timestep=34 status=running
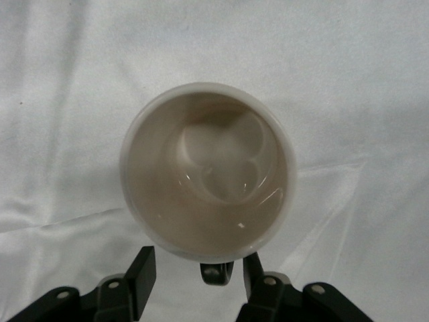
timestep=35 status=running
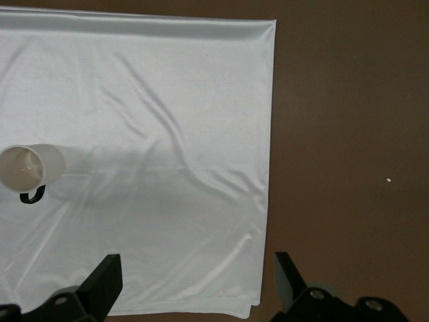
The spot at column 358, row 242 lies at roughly 64.8 cm from the camera.
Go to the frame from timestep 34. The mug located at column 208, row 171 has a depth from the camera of 20.7 cm.
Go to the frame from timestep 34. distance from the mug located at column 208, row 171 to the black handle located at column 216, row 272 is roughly 8.0 cm
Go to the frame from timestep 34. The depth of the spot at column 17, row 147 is 24.9 cm.
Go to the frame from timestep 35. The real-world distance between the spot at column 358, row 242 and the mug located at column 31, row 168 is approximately 79.3 cm.
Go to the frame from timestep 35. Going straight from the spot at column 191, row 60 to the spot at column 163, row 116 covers 13.8 cm.
